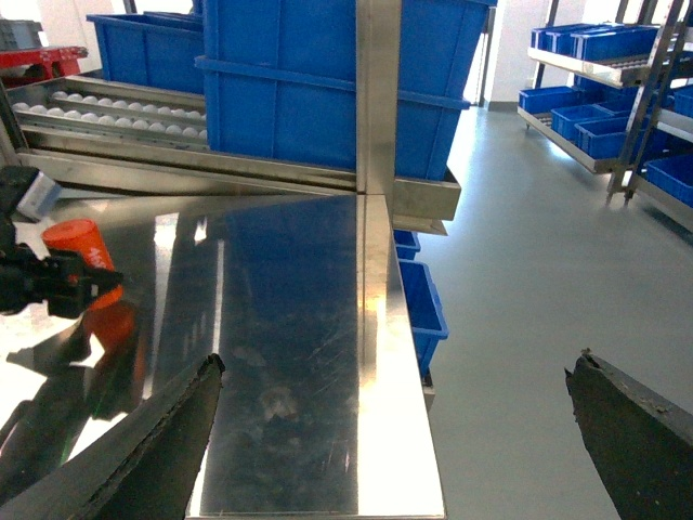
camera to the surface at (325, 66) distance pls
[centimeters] 74.1
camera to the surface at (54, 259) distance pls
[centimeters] 39.3
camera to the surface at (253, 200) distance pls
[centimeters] 74.9
